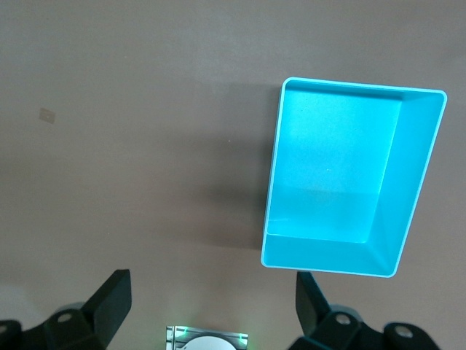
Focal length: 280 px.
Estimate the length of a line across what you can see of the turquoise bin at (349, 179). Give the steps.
Physical size ≈ 25.0 cm
Opposite edges: (272, 169), (421, 186)
Size in the image = sqrt((421 - 272)^2 + (186 - 169)^2) = 150 px
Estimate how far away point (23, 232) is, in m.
0.61
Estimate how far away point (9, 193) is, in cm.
58.9
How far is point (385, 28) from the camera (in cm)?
47.1
